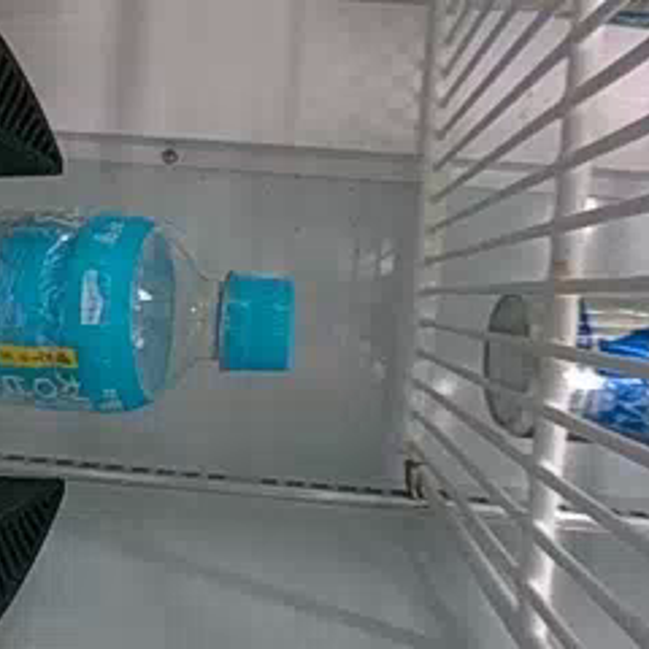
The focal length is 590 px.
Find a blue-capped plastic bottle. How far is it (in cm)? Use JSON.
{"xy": [44, 309], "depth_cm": 16.2}
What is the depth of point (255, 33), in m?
0.330
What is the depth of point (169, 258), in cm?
17.8
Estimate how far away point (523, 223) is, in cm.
34.0
